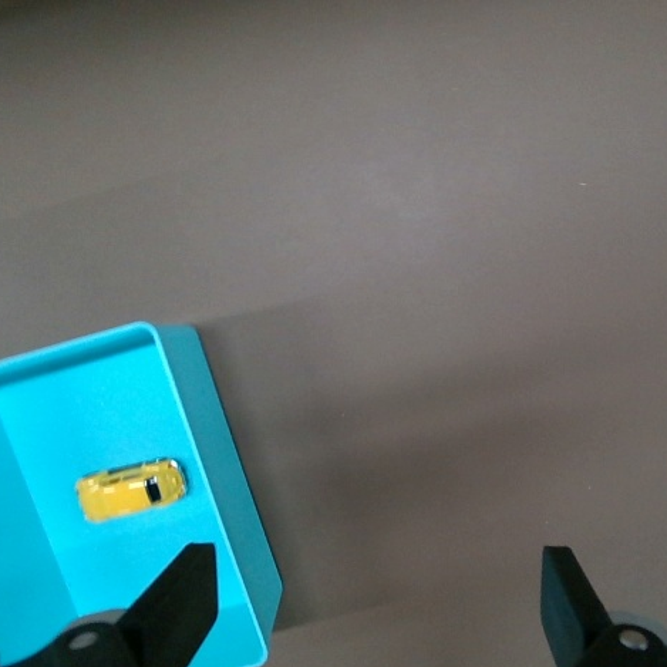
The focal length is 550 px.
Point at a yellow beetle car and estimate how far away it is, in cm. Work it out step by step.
Pixel: (110, 494)
Endpoints: (79, 502), (184, 475)
Apparent size = √((184 − 79)² + (502 − 475)²) = 108 px
Physical size ≈ 10.5 cm
Distance from the camera = focal length × physical size / apparent size = 550 × 10.5 / 108 = 53.5 cm
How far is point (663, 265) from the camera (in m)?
0.54
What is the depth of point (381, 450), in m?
0.57
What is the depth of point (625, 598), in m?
0.59
